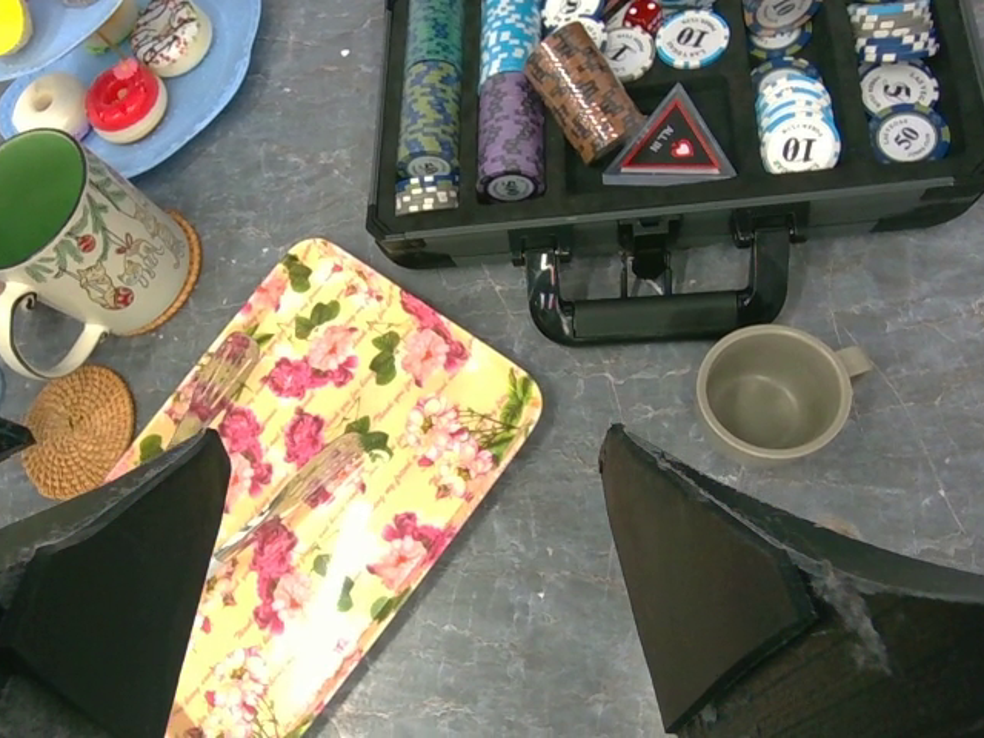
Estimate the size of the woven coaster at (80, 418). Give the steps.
Actual size ~ 9.8 cm
Edge pixels: (36, 487), (116, 374)
Size in pixels = sqrt((116 - 36)**2 + (487 - 374)**2) = 138 px
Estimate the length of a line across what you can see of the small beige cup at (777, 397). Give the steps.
Actual size ~ 6.9 cm
Edge pixels: (757, 466), (797, 331)
Size in pixels = sqrt((797 - 757)**2 + (466 - 331)**2) = 141 px
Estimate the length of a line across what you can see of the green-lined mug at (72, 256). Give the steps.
Actual size ~ 14.2 cm
Edge pixels: (9, 139), (114, 334)
Size in pixels = sqrt((114 - 9)**2 + (334 - 139)**2) = 221 px
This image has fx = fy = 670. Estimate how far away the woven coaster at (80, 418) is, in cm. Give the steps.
Depth = focal length * actual size / size in pixels = 670 * 9.8 / 138 = 47.6 cm
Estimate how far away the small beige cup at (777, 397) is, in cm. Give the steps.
Depth = focal length * actual size / size in pixels = 670 * 6.9 / 141 = 32.8 cm
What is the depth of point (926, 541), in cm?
32.2
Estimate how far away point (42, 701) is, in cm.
7.7
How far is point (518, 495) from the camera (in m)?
0.383
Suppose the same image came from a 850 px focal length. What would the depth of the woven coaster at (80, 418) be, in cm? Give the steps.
Depth = focal length * actual size / size in pixels = 850 * 9.8 / 138 = 60.4 cm
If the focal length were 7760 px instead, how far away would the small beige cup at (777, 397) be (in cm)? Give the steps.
Depth = focal length * actual size / size in pixels = 7760 * 6.9 / 141 = 379.7 cm
